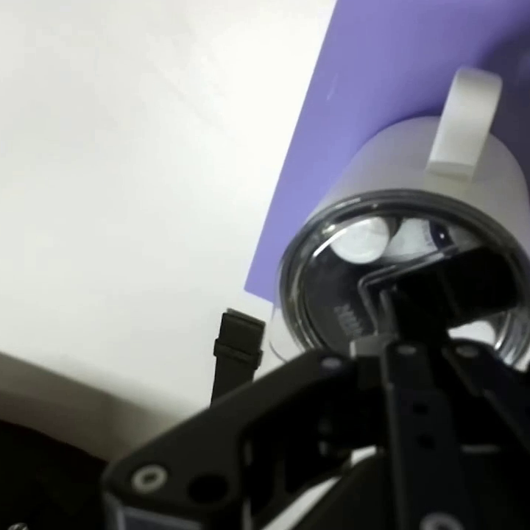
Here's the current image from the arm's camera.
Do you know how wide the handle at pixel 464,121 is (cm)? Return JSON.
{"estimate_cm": 1.5}

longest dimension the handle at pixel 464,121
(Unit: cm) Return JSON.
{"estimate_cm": 3.4}

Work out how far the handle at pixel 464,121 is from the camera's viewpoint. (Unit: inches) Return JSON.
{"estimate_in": 6.3}

